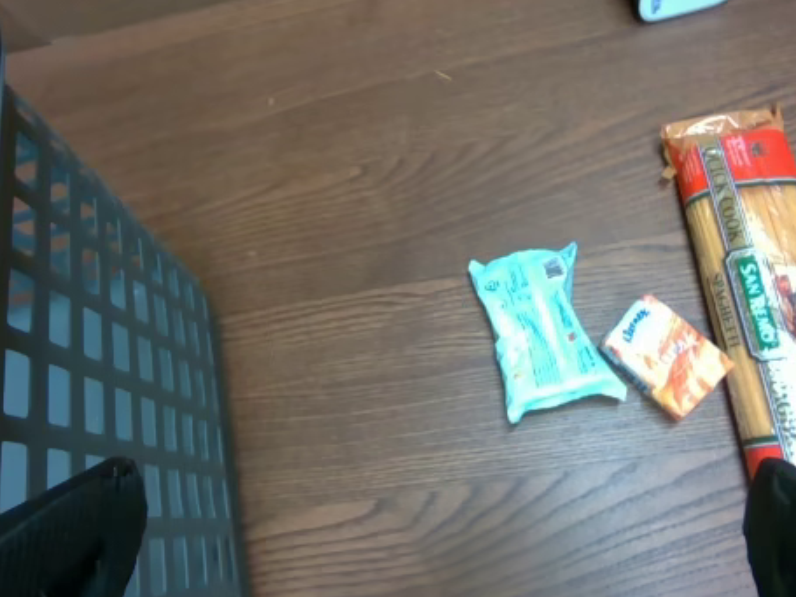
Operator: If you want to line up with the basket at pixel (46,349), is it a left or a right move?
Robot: Going by the photo, left.
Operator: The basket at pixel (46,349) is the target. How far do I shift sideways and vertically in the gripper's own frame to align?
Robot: You'd move 16.3 centimeters left and 5.5 centimeters down.
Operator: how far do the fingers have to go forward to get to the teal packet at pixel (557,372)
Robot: About 25.5 centimeters, forward only.
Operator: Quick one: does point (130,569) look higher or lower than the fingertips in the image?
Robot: In the image, point (130,569) appears lower than the fingertips.
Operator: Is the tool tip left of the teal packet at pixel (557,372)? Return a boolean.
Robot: true
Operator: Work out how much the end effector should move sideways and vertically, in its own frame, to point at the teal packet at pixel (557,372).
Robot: It's 8.3 centimeters right and 15.2 centimeters down.
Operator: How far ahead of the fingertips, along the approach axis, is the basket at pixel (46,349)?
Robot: Looks like 13.0 centimeters.
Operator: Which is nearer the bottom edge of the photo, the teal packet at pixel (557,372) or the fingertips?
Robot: The fingertips are closer to the bottom edge than the teal packet at pixel (557,372).
